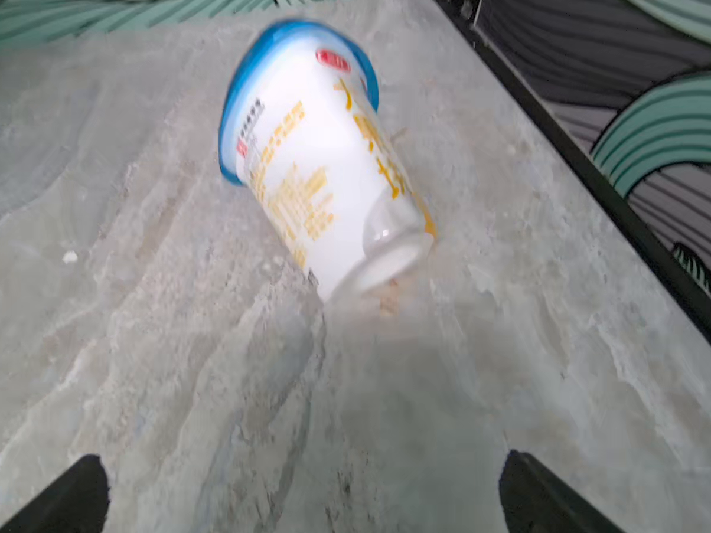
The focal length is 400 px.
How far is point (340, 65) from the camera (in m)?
0.19
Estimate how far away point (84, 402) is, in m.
0.19
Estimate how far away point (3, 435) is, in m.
0.18
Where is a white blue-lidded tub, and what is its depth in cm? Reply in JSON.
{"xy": [325, 164], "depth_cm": 17.3}
